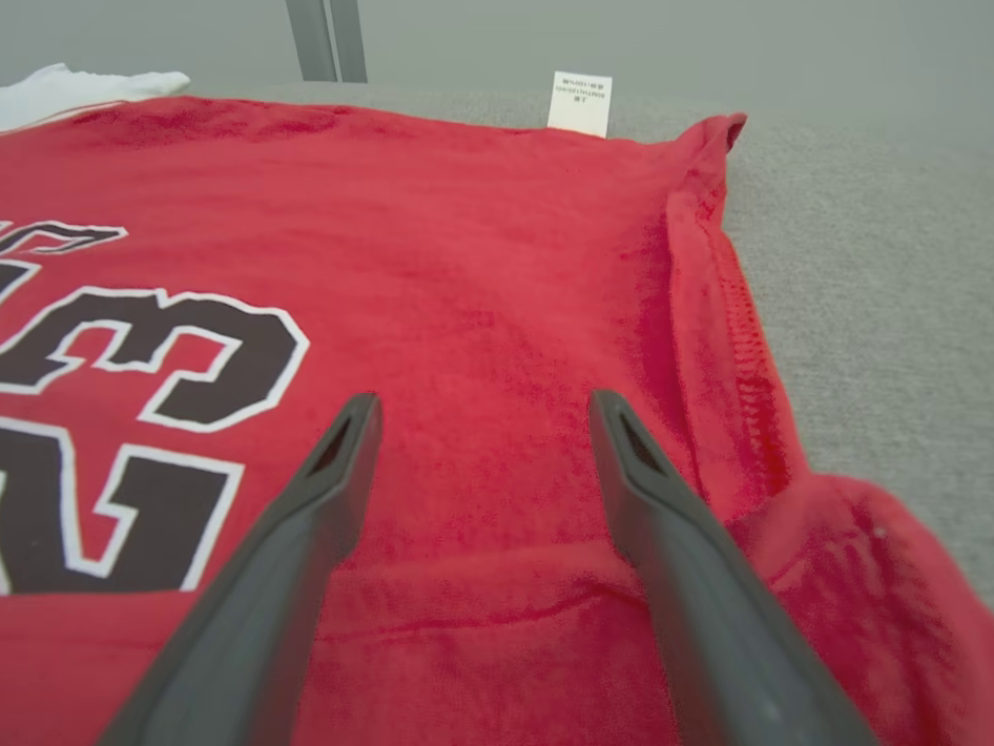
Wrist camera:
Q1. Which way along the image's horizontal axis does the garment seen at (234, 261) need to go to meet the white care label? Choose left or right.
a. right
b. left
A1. a.

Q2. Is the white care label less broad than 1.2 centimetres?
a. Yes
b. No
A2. b.

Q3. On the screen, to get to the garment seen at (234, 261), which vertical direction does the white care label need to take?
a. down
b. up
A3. a.

